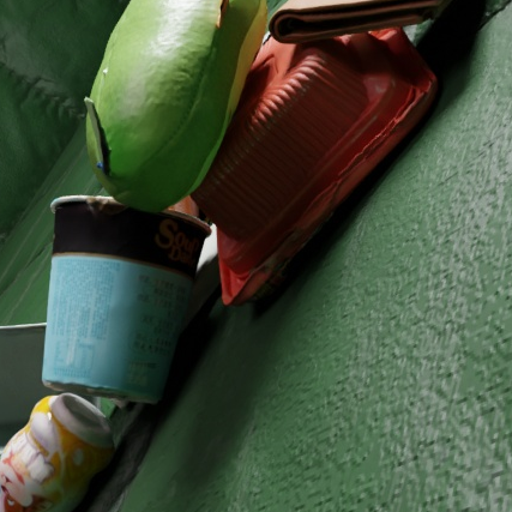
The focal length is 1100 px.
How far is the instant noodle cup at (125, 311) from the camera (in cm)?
72.6
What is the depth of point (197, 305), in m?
0.778
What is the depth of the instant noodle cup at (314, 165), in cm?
69.1
